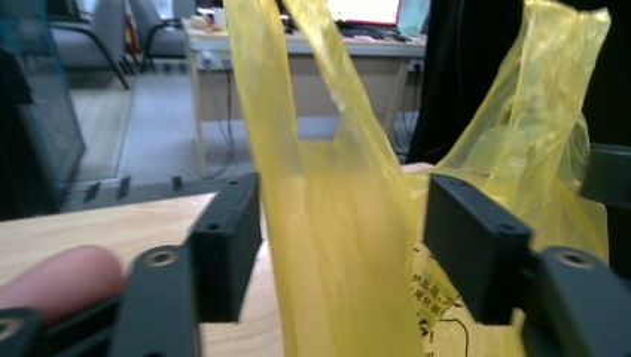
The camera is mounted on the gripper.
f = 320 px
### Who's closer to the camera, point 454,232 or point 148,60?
point 454,232

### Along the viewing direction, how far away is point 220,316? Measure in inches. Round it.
3 inches

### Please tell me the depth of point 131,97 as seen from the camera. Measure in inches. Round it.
106 inches

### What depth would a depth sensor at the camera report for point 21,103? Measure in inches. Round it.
42 inches

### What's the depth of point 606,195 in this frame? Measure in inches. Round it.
7 inches

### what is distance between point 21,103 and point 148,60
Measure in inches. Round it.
106 inches

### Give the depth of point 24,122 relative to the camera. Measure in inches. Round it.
43 inches

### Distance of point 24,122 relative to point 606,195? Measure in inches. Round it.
58 inches

